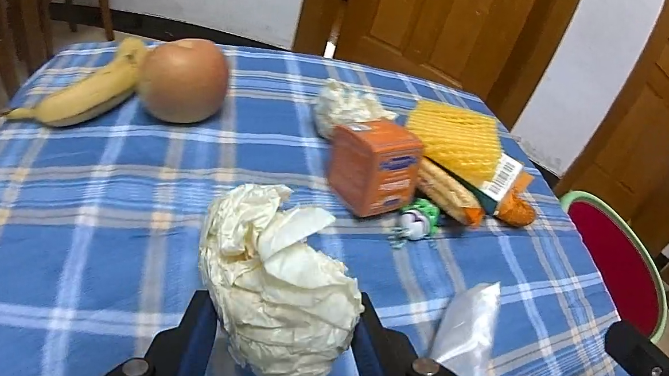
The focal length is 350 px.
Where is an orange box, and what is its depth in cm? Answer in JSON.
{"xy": [374, 155], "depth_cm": 19.9}
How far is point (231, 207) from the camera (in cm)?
10.7
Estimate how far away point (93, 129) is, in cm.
24.2
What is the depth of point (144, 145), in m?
0.240
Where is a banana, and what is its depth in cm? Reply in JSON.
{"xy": [106, 88], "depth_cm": 23.9}
